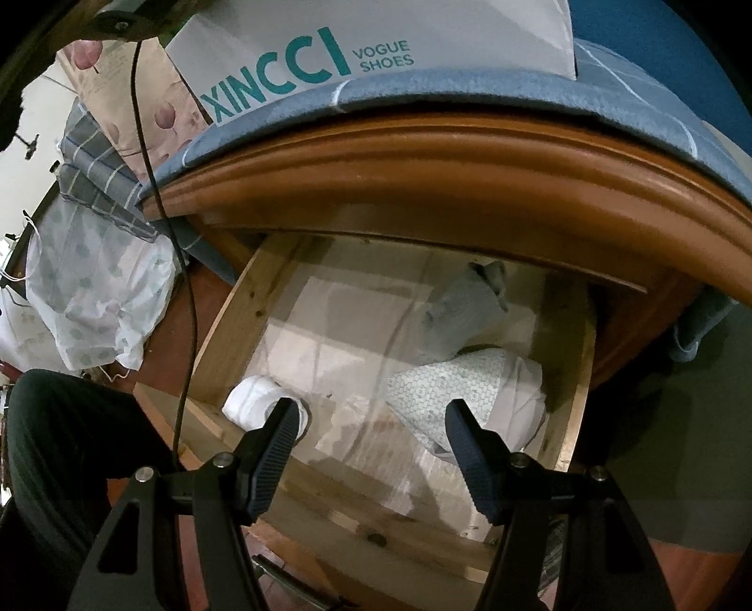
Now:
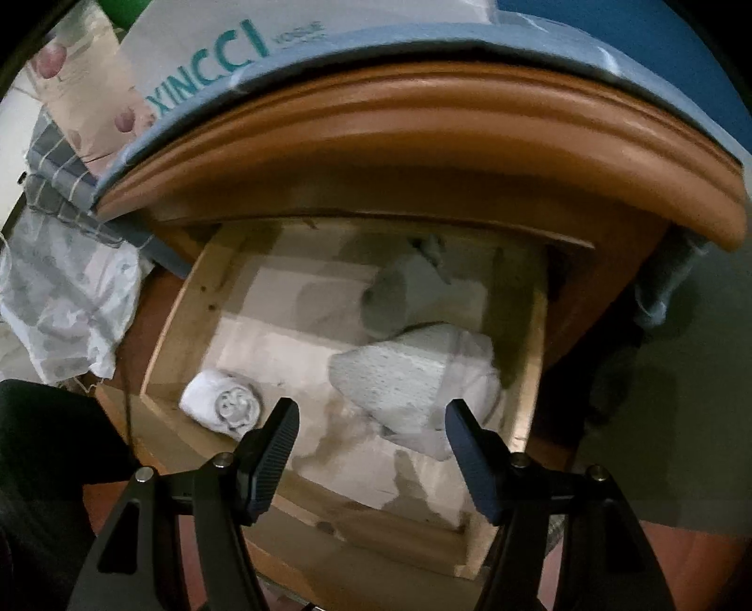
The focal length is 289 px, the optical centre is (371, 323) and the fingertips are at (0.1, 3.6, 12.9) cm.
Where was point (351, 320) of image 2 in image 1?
[407, 338]
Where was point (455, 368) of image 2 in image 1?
[508, 392]
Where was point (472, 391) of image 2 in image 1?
[521, 415]
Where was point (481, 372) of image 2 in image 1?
[531, 397]
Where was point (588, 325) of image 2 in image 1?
[630, 357]
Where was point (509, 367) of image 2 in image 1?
[555, 393]
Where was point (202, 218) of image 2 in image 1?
[258, 227]
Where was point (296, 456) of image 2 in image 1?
[342, 467]
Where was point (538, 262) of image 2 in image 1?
[590, 296]
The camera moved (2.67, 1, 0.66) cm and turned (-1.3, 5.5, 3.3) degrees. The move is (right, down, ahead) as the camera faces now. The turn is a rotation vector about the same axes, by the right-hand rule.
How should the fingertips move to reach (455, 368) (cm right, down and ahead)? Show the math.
Match in image 1: (508, 392)
Lens distortion: too large to triangulate
Depth ≈ 18.9 cm
Right of the camera ≈ 5.7 cm
Down from the camera ≈ 3.0 cm
From the fingertips = (right, down, depth) - fingertips = (5.7, 3.0, 18.9) - (0.1, 3.6, 12.9) = (5.6, -0.6, 6.0) cm
Between the fingers? no
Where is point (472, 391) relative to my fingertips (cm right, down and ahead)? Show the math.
Match in image 1: (521, 415)
Lens distortion: too large to triangulate
Depth ≈ 19.1 cm
Right of the camera ≈ 7.2 cm
Down from the camera ≈ 4.8 cm
From the fingertips = (right, down, depth) - fingertips = (7.2, 4.8, 19.1) - (0.1, 3.6, 12.9) = (7.1, 1.2, 6.2) cm
Between the fingers? no
